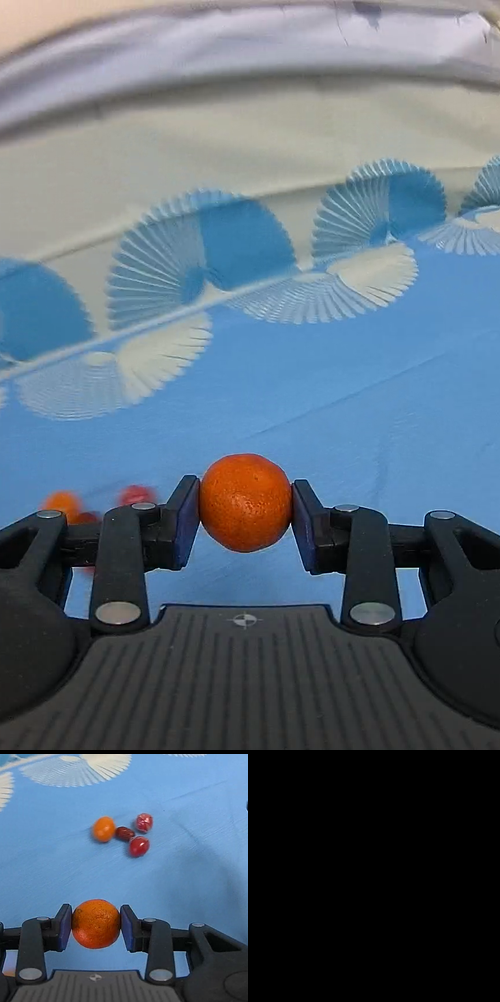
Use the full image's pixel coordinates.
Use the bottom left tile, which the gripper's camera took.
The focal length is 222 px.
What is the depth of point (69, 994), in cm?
5.2
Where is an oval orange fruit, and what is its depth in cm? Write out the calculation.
Pixel: (104, 828)
Edge pixels: (96, 840), (111, 818)
Apparent span = sqrt((111 - 96)^2 + (840 - 818)^2) = 27 px
True span: about 4.3 cm
Distance from the camera = focal length * true span / apparent span = 222 * 4.3 / 27 = 35.4 cm
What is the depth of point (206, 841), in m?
0.347
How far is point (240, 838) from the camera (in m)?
0.348
